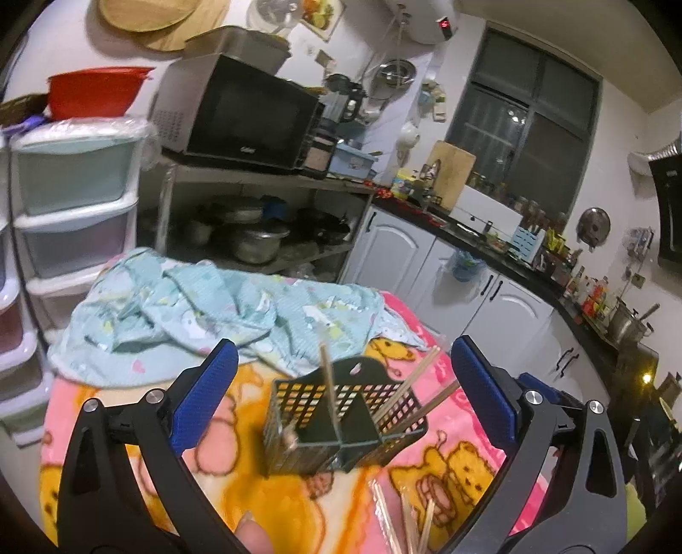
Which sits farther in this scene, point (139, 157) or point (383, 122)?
point (383, 122)

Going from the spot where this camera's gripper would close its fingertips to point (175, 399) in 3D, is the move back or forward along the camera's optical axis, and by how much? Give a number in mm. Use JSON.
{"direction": "back", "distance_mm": 66}

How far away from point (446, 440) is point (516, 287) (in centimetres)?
114.6

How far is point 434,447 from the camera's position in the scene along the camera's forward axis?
34.4cm

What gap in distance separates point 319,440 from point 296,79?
1.342 m

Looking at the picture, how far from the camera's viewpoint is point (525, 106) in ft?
4.597

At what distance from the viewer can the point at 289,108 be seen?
641mm

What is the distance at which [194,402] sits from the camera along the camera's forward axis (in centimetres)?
7.0

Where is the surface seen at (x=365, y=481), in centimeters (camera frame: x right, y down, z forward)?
(3.3, 28.2, 26.9)

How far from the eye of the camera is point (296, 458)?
21.6 cm

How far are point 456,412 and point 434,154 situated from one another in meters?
1.773

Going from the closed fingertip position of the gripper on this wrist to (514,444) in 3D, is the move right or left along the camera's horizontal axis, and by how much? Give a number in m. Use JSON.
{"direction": "right", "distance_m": 0.049}

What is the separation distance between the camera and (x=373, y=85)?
144.9cm

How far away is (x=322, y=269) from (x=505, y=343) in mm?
1207

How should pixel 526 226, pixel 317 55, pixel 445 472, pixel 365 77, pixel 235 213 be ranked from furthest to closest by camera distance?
1. pixel 526 226
2. pixel 365 77
3. pixel 317 55
4. pixel 235 213
5. pixel 445 472

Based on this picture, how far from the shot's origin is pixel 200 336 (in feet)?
1.205

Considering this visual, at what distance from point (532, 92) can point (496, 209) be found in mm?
1146

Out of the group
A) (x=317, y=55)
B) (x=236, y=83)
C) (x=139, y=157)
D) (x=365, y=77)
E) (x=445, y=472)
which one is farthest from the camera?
(x=365, y=77)

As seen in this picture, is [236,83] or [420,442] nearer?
[420,442]

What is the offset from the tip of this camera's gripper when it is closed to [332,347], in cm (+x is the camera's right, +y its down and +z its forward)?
(-1.5, 10.6, 34.3)

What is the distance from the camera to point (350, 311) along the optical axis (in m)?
0.588

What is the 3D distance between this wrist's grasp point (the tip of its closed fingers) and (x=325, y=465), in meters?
0.230

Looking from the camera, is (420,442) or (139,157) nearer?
(420,442)

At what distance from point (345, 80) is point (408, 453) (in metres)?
1.146

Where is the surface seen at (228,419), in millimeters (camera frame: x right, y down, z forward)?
(-149, 198, 287)

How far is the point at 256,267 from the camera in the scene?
0.936 m

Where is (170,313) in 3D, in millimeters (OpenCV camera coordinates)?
(-273, 66, 355)
